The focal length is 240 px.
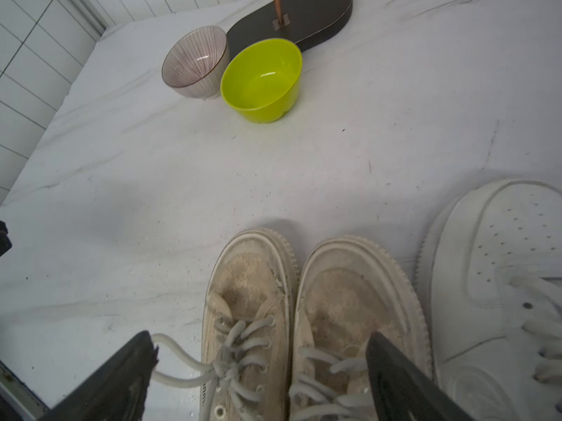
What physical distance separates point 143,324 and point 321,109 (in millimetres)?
350

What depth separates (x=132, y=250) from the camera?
0.33 meters

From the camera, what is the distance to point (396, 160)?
10.99 inches

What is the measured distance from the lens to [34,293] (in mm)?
344

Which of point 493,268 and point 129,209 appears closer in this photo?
point 493,268

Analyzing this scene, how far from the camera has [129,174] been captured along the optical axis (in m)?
0.39

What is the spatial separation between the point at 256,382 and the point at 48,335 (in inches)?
13.86

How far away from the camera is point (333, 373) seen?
0.544 feet

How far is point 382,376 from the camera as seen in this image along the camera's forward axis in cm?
8.7

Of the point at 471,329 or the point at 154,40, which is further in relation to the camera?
the point at 154,40

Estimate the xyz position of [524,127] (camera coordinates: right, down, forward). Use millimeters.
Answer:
(241, -78, 259)

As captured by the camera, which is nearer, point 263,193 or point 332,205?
point 332,205

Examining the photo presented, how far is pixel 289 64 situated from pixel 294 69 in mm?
13

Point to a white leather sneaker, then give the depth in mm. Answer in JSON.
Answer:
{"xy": [516, 277], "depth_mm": 163}

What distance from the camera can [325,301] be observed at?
0.20 meters

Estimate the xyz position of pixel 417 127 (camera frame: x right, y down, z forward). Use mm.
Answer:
(155, -89, 286)

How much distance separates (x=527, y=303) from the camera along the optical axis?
15.1 centimetres
